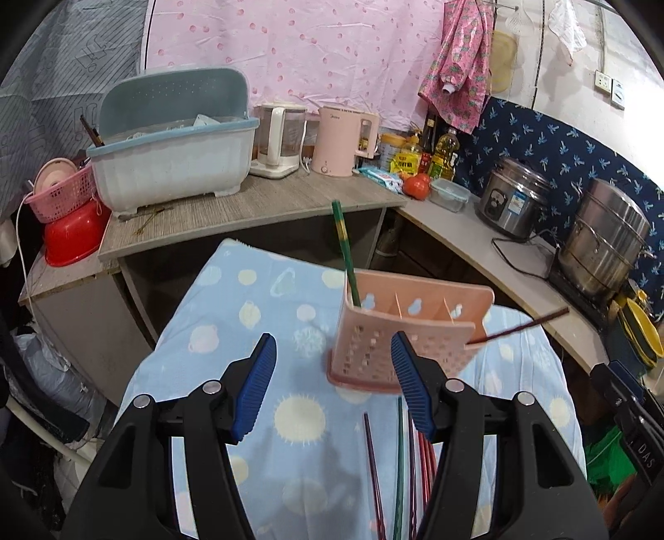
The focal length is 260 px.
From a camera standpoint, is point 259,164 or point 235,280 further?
point 259,164

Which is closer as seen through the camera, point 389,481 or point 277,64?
point 389,481

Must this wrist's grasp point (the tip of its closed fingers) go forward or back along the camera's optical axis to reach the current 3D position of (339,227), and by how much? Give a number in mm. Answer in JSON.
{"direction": "forward", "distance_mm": 113}

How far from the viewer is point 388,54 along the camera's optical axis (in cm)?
75.2

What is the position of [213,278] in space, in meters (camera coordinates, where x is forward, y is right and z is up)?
(0.409, -0.206, -0.015)

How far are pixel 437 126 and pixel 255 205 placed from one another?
922 mm

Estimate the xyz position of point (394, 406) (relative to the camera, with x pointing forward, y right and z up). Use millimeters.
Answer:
(289, 79, -176)

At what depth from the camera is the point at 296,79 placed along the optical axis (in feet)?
2.176

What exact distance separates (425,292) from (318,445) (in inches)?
8.52

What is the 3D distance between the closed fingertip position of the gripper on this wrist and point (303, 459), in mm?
198

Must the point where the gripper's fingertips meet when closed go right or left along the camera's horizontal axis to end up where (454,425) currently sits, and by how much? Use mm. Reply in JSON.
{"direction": "right", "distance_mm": 35}

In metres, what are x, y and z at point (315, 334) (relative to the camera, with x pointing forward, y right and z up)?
(0.368, -0.025, -0.095)

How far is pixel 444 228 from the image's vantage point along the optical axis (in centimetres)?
68.5

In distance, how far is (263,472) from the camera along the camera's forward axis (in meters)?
0.201

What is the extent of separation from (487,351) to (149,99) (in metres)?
0.930

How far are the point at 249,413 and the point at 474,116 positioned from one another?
50.87 inches

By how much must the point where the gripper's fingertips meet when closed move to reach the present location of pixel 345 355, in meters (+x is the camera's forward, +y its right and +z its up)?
(0.143, 0.015, -0.061)

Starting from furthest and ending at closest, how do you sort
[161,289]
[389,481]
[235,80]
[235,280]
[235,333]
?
1. [161,289]
2. [235,80]
3. [235,280]
4. [235,333]
5. [389,481]

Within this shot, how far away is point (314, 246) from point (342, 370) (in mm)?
809

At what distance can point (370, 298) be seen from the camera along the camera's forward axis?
0.291 m

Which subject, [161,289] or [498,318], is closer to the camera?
[498,318]

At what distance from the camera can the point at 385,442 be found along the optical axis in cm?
24.9

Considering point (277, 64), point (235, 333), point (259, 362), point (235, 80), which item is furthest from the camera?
point (277, 64)

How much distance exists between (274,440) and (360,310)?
0.178m

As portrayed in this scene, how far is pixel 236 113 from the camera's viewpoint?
548 millimetres

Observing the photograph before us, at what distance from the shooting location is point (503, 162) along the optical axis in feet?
2.259

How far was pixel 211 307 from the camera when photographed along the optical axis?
36.3 centimetres
